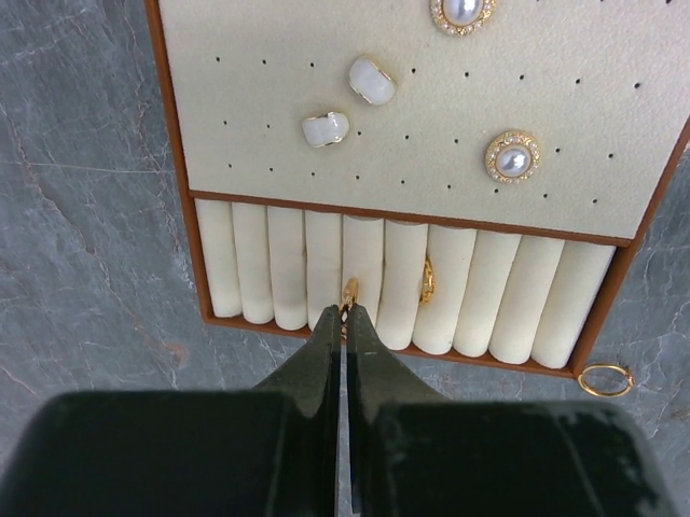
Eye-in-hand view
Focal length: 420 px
The range from the camera to the desk at [86, 215] is 19.4 cm.
Compared with the tray at [270, 64], pixel [654, 296] is farther from the lens by 4.2 cm.
The estimated distance from the tray at [270, 64] to the desk at [86, 215] is 12.7 cm.
